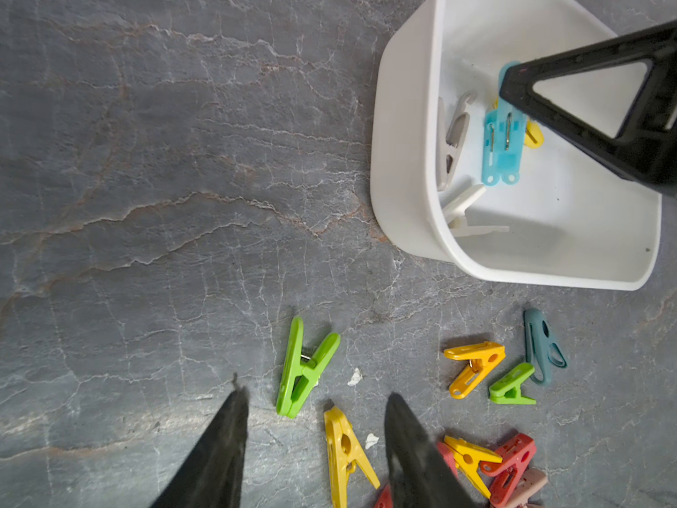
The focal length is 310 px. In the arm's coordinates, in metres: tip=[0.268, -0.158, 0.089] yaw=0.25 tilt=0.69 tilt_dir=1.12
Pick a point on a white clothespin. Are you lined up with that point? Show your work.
White clothespin: pixel (453, 212)
Where the gripper would land if lowered straight down: (242, 335)
Offset right in the picture: about 0.139 m
Offset up in the picture: about 0.065 m
Picture right, in the arm's axes = (cos(yaw), sin(yaw)) = (cos(0.25), sin(0.25)) = (0.969, 0.247)
Picture up, in the arm's axes = (-sin(yaw), cos(yaw)) = (-0.247, 0.969)
Move = offset right * picture right + offset up * picture up = 0.139 * (0.969, 0.247) + 0.065 * (-0.247, 0.969) = (0.119, 0.097) m
Target = tip + move = (0.268, -0.158) + (0.119, 0.097) = (0.387, -0.061) m
Length of the move = sqrt(0.119^2 + 0.097^2) = 0.154 m
Lined up (within 0.02 m)? 0.154 >= 0.02, so no
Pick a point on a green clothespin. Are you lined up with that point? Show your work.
Green clothespin: pixel (507, 387)
Where the gripper would land if lowered straight down: (242, 335)
Offset right in the picture: about 0.204 m
Offset up in the picture: about -0.061 m
Picture right, in the arm's axes = (cos(yaw), sin(yaw)) = (cos(0.25), sin(0.25)) = (0.969, 0.247)
Picture up, in the arm's axes = (-sin(yaw), cos(yaw)) = (-0.247, 0.969)
Move = offset right * picture right + offset up * picture up = 0.204 * (0.969, 0.247) + (-0.061) * (-0.247, 0.969) = (0.213, -0.009) m
Target = tip + move = (0.268, -0.158) + (0.213, -0.009) = (0.481, -0.167) m
Length of the move = sqrt(0.213^2 + (-0.009)^2) = 0.213 m
Lined up (within 0.02 m)? 0.213 >= 0.02, so no
